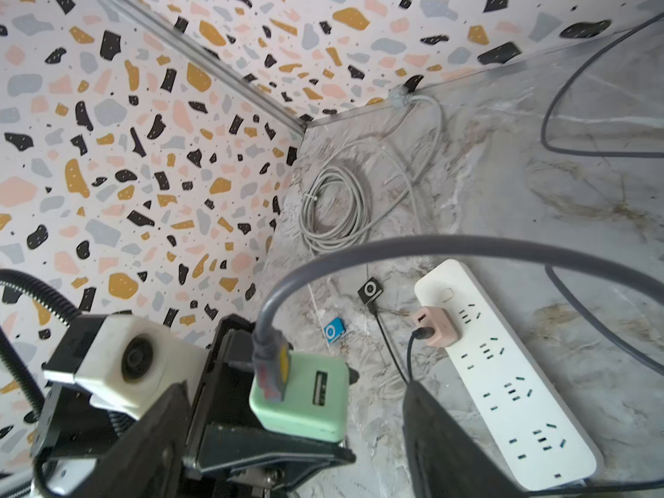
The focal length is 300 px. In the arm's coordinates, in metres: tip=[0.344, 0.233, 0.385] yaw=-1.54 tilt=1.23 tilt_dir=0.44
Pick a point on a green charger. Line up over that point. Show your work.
Green charger: at (311, 414)
Spot straight below the gripper: (566, 430)
Offset right in the image ≈ -0.013 m
Offset up in the image ≈ -0.003 m
Image right, in the arm's axes = (cos(yaw), sin(yaw)) = (cos(-1.54), sin(-1.54)) = (0.031, -1.000)
Image up, in the arm's axes = (-sin(yaw), cos(yaw)) = (1.000, 0.031)
Move = offset right * image right + offset up * image up = -0.013 * (0.031, -1.000) + (-0.003) * (1.000, 0.031) = (-0.003, 0.013) m
Target = tip + move = (0.344, 0.233) + (-0.003, 0.013) = (0.341, 0.246) m
Distance to move = sqrt((-0.003)^2 + 0.013^2) = 0.013 m
Lined up already (within 0.02 m)? 0.013 < 0.02, so yes
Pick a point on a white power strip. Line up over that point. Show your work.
White power strip: at (548, 450)
Spot straight below the gripper: (566, 430)
Offset right in the image ≈ -0.019 m
Offset up in the image ≈ -0.014 m
Image right, in the arm's axes = (cos(yaw), sin(yaw)) = (cos(-1.54), sin(-1.54)) = (0.031, -1.000)
Image up, in the arm's axes = (-sin(yaw), cos(yaw)) = (1.000, 0.031)
Move = offset right * image right + offset up * image up = -0.019 * (0.031, -1.000) + (-0.014) * (1.000, 0.031) = (-0.015, 0.019) m
Target = tip + move = (0.344, 0.233) + (-0.015, 0.019) = (0.329, 0.252) m
Distance to move = sqrt((-0.015)^2 + 0.019^2) = 0.024 m
Lined up already (within 0.02 m)? 0.024 >= 0.02, so no
